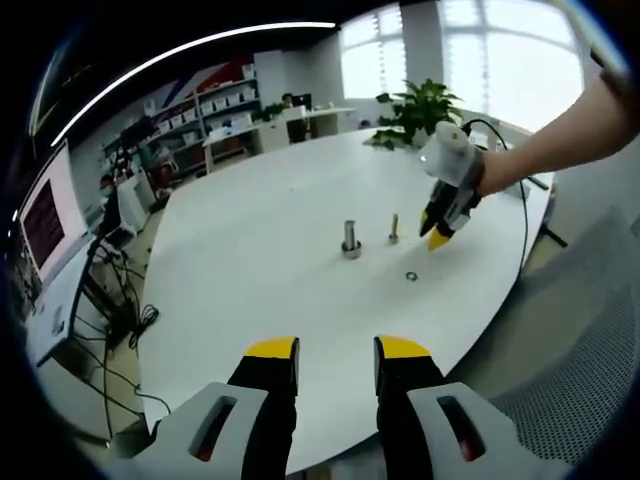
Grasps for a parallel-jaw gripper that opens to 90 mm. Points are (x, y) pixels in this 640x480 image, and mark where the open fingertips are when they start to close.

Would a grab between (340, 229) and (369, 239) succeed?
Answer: Yes

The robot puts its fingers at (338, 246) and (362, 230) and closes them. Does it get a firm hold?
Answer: Yes

